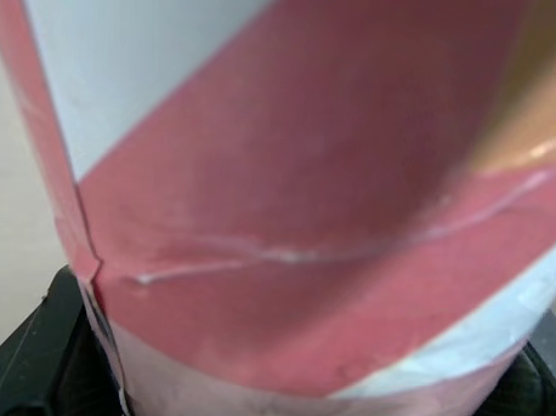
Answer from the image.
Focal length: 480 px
### Let me know the depth of the spot at (61, 360). Give it in millimetres. Return JSON.
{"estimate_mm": 61}

### Quick check: how far is the spot at (452, 383) from the spot at (88, 397) in millimetres? Return JSON.
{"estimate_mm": 50}

### Figure out whether the spot at (527, 380) or the spot at (358, 11) is nearer the camera. Return JSON.
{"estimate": "spot at (358, 11)"}

### Estimate the distance between the camera and the spot at (452, 383). Give it in millimetres. Return JSON.
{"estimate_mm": 62}

### What's the camera depth reading for the spot at (482, 389) in millimetres? Return JSON.
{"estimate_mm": 68}

